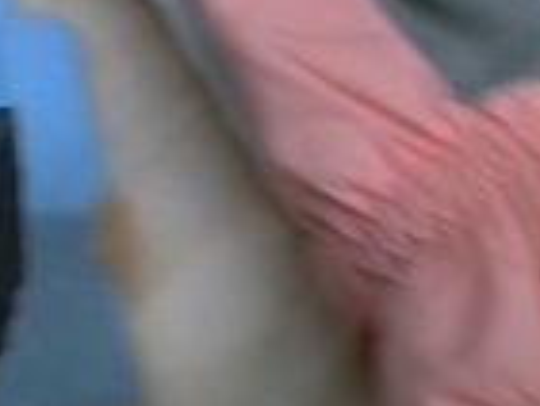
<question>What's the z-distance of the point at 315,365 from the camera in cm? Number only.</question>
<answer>18.6</answer>
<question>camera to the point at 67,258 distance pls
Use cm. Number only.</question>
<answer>17.7</answer>
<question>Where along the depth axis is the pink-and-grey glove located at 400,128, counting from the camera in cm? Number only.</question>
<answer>16.4</answer>
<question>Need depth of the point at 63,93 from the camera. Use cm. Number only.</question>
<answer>20.3</answer>
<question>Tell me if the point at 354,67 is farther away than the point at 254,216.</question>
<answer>Nope</answer>
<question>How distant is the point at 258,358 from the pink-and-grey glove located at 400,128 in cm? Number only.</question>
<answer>6.0</answer>
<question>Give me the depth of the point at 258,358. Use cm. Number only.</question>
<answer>18.6</answer>
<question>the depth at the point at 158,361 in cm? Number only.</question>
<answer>18.4</answer>
